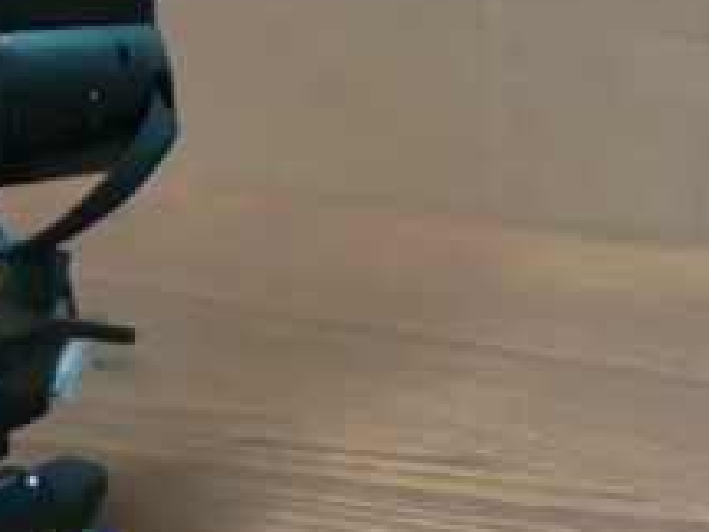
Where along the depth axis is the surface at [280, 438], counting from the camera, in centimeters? 48.5 cm
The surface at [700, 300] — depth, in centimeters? 55.8 cm
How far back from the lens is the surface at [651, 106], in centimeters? 61.4 cm
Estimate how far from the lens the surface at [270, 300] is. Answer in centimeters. 61.5 cm
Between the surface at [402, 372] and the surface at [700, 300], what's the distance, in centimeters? 17.0 cm
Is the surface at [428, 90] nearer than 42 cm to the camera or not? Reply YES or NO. NO
